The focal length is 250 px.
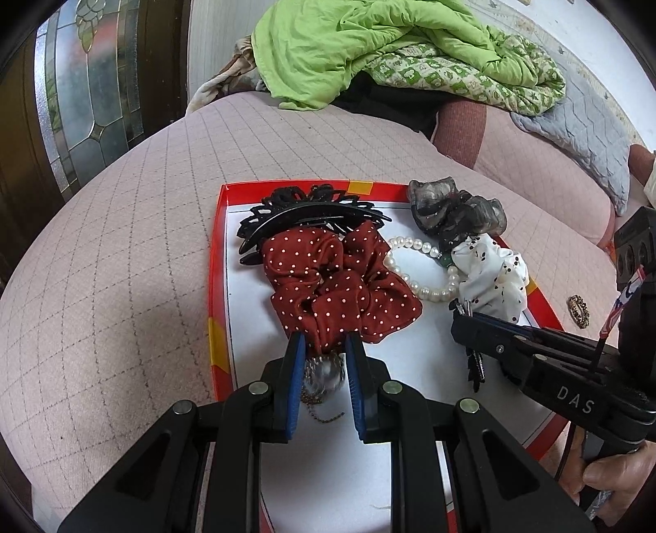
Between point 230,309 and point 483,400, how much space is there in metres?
0.18

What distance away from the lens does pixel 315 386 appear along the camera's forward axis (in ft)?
0.41

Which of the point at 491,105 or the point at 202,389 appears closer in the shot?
the point at 202,389

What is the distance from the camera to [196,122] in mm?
358

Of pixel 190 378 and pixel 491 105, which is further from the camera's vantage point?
pixel 491 105

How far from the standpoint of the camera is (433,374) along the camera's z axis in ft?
0.46

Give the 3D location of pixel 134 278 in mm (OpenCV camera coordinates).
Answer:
(-142, 2, 148)

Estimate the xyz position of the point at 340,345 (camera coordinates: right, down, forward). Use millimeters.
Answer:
(7, 35, 125)

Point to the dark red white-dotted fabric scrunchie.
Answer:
[340,282]

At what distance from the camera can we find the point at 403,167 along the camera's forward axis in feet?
1.16

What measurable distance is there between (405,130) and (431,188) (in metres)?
0.35

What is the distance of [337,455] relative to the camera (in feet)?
0.34

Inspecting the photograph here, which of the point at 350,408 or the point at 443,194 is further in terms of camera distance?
the point at 443,194

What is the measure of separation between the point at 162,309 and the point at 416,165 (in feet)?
1.33

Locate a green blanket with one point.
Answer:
(369, 44)

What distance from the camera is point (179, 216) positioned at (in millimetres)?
198

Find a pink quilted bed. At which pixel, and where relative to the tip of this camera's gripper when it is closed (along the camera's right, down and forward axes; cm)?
(122, 267), offset (-15.9, -4.2, 2.1)

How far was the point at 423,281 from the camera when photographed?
7.48 inches

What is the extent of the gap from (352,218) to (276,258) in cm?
6.3

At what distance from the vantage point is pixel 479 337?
129 millimetres

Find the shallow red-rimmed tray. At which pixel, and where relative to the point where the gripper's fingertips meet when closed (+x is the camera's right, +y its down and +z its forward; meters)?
[215, 287], offset (-0.062, -0.028, 0.002)
